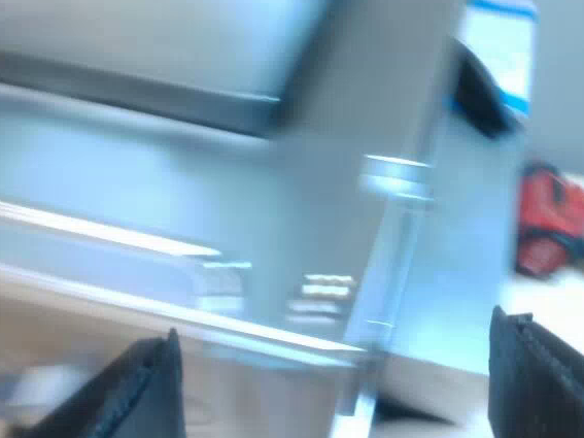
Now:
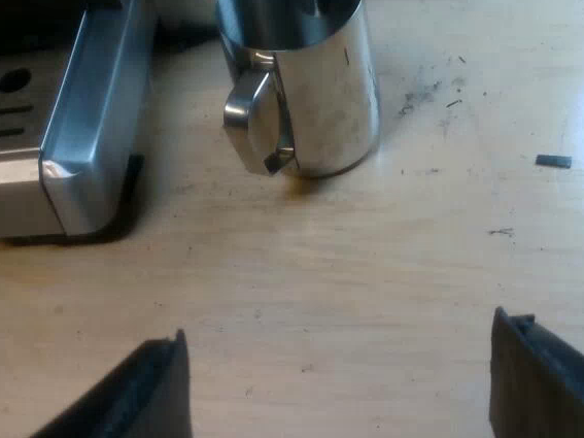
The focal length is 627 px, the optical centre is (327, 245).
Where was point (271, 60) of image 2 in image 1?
out of view
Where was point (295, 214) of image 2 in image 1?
out of view
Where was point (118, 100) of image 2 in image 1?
out of view
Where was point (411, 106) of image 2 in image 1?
out of view
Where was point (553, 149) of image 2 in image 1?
out of view
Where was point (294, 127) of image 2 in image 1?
out of view
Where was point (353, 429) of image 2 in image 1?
out of view
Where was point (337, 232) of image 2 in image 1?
out of view
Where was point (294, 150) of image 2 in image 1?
out of view
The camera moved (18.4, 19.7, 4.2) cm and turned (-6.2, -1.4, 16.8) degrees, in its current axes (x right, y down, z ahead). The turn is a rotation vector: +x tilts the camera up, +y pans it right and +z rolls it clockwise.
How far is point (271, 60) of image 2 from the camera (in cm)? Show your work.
Match in image 1: out of view, so can't triangulate
Estimated depth ≈ 29.4 cm
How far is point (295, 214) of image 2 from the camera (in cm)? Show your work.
Match in image 1: out of view, so can't triangulate
Estimated depth ≈ 35.2 cm
